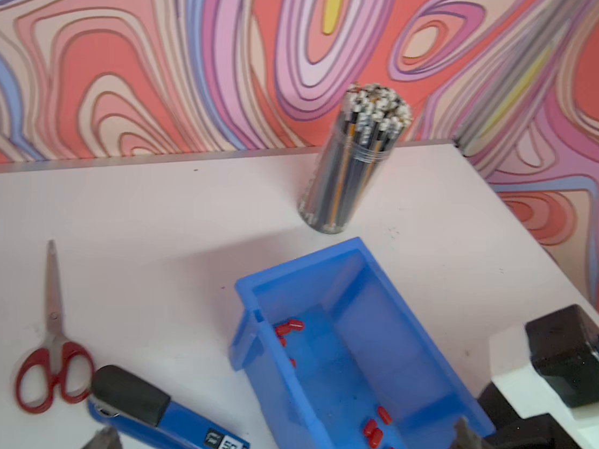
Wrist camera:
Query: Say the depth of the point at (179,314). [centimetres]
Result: 39.7 cm
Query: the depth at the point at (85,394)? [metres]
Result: 0.316 m
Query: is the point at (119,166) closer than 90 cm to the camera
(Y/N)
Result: Y
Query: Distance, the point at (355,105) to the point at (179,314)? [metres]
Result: 0.296 m
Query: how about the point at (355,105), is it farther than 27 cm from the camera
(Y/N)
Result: Y
